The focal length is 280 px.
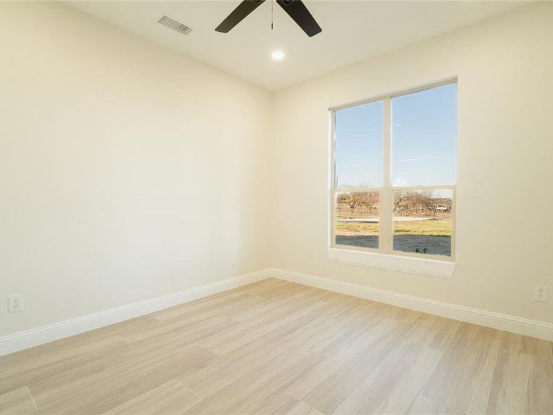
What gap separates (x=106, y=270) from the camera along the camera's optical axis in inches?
104

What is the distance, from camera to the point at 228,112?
378cm

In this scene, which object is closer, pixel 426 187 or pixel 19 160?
pixel 19 160

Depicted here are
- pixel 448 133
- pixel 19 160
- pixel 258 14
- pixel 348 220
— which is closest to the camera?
pixel 19 160

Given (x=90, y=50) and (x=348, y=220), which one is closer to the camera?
(x=90, y=50)

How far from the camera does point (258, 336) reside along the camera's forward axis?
2435 mm

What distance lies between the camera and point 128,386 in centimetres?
174

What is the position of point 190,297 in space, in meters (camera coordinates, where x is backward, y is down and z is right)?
(-3.29, 1.06, -1.01)

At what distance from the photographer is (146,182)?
2927 millimetres

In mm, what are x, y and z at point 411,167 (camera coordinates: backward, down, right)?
(-3253, -463, 1543)

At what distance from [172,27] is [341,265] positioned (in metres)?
3.27

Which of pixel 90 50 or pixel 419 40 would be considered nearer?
pixel 90 50

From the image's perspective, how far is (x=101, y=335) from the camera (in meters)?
2.43

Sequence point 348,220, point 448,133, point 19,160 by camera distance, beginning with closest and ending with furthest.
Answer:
point 19,160 → point 448,133 → point 348,220

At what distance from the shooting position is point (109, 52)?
2663 millimetres

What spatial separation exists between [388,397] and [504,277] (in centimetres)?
175

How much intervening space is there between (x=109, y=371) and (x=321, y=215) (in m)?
2.82

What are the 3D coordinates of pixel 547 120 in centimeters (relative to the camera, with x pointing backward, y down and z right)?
(-243, -73, 229)

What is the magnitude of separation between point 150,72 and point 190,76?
50 cm

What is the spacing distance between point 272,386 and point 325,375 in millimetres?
378

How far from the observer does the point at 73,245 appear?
7.99 feet

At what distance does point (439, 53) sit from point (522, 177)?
1.46 metres

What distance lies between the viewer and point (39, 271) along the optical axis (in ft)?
7.43
